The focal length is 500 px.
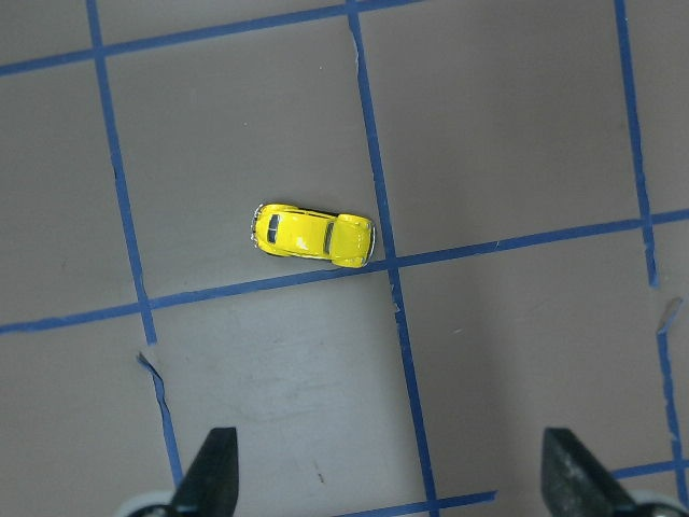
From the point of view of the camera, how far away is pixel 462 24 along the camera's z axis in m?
0.457

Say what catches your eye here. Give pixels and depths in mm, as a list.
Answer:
- car [313, 234]: 439 mm

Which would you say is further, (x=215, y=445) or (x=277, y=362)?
(x=277, y=362)

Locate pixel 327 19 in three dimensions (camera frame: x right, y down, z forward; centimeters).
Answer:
(-2.0, -21.9, 45.8)

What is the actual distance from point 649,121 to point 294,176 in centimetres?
33.5

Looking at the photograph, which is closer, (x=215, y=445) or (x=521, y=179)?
(x=215, y=445)

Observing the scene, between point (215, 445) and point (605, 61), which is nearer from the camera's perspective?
point (215, 445)

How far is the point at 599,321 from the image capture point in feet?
1.558

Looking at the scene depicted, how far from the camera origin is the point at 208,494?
0.116 metres

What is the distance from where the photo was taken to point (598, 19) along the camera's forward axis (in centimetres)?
45.5

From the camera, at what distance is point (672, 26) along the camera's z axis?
45.5cm

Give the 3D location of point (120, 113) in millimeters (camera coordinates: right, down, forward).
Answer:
(-215, -135, 466)

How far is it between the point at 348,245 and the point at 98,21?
0.312 m

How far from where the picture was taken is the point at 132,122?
466mm

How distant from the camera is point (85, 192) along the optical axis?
0.471 metres

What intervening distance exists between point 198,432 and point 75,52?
379 mm

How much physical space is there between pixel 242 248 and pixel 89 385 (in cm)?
20.2

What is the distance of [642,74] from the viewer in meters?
0.458
